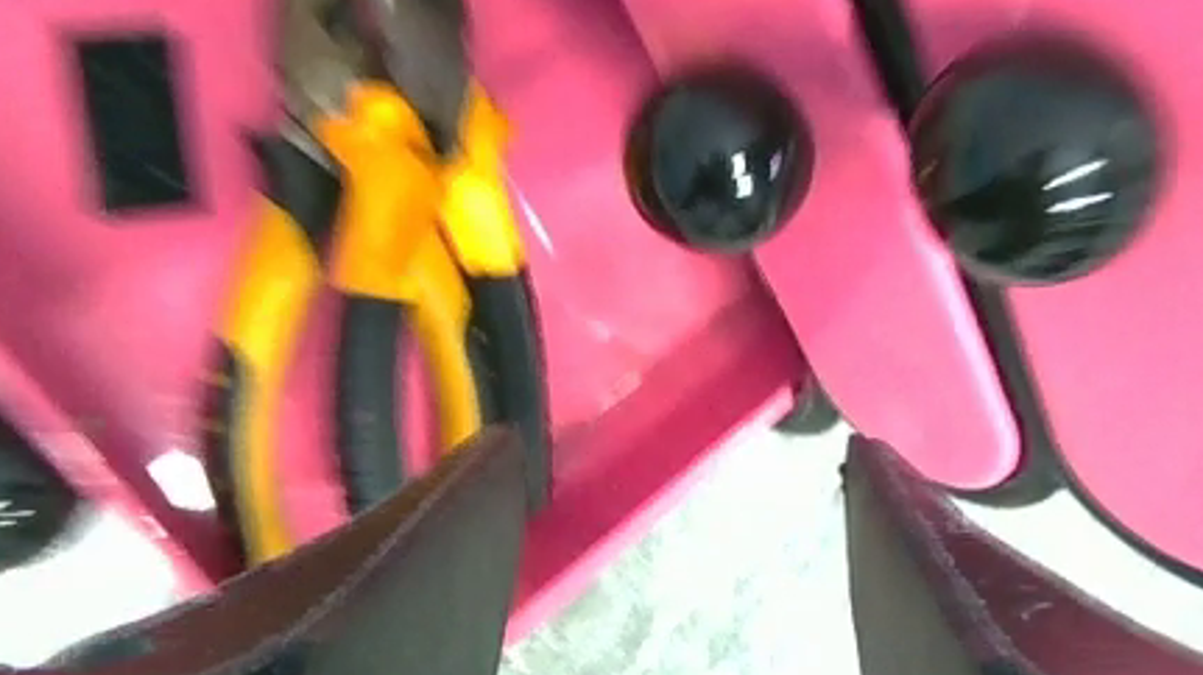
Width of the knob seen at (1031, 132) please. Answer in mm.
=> 28 mm.
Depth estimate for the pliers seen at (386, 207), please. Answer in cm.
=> 19.2 cm.
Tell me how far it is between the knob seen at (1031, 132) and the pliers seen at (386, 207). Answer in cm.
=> 11.6 cm.
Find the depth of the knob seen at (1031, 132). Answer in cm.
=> 12.7 cm.
